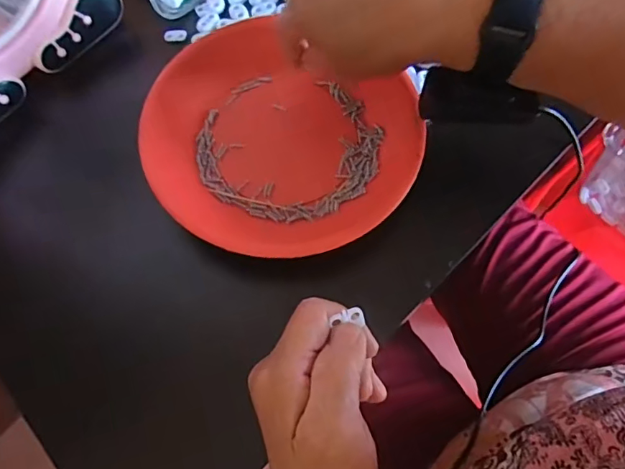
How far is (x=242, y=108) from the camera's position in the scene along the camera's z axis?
14.80 inches

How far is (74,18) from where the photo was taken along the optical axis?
389 millimetres

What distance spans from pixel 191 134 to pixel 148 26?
0.559 feet

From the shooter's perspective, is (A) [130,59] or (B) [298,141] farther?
(A) [130,59]

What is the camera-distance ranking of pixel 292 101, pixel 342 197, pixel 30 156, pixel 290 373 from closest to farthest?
pixel 290 373 < pixel 342 197 < pixel 292 101 < pixel 30 156

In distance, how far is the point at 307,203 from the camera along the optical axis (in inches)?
13.57

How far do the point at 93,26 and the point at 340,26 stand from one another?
0.24m

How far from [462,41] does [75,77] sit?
32.0cm

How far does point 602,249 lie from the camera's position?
0.63 metres

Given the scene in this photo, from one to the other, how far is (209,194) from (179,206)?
2.5cm

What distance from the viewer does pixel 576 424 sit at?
0.974ft

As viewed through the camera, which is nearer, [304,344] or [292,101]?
[304,344]

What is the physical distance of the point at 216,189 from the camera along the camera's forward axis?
34.5 cm

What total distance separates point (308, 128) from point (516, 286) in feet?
0.86

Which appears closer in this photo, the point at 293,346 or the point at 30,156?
the point at 293,346

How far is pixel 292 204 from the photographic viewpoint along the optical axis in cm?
34.4

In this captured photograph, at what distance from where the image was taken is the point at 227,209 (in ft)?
1.11

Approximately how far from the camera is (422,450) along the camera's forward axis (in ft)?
1.50

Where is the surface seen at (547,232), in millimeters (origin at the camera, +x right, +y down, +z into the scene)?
(247, -2, 512)

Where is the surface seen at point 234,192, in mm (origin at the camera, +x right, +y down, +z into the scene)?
(-55, -30, 347)

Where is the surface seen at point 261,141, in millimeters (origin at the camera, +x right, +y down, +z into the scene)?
(-39, -70, 368)

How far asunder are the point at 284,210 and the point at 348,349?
5.34 inches

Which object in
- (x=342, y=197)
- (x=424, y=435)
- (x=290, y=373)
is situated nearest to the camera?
(x=290, y=373)
